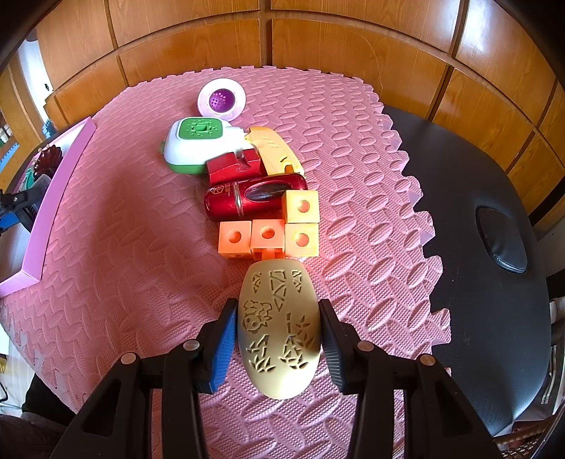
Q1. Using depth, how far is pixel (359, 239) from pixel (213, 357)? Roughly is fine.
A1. 13 cm

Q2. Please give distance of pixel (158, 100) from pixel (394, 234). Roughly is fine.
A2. 41 cm

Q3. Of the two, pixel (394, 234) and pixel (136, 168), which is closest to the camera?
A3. pixel (394, 234)

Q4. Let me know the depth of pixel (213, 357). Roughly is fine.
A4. 7 cm

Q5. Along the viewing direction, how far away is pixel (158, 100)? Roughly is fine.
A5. 27 cm

